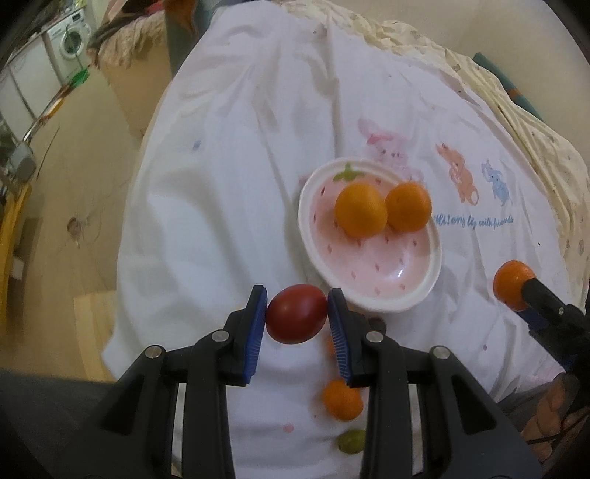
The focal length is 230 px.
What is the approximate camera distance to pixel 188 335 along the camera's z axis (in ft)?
0.539

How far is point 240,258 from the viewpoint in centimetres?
20.4

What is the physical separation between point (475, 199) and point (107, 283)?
1.067m

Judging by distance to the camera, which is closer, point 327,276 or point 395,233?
point 327,276

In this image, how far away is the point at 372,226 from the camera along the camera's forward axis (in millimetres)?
230

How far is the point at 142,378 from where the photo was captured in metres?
0.049

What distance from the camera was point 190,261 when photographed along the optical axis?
190mm

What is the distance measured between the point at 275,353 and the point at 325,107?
13.76 inches

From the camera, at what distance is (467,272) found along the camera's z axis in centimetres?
25.8

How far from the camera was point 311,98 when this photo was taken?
1.067 feet

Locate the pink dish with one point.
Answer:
(413,294)

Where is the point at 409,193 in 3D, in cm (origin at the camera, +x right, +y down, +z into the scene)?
(13.7, -5.2, 24.7)

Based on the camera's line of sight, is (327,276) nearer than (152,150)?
Yes

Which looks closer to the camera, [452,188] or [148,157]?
[148,157]

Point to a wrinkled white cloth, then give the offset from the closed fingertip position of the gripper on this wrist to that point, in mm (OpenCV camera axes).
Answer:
[222, 185], offset (-74, -87, 86)

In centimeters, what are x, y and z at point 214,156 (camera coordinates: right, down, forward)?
(-8.8, -8.6, 22.2)

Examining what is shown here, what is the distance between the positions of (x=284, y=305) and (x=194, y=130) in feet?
0.769

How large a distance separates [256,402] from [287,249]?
0.153 m

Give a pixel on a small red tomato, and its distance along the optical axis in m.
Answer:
(297, 312), 0.106 m

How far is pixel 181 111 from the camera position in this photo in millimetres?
259
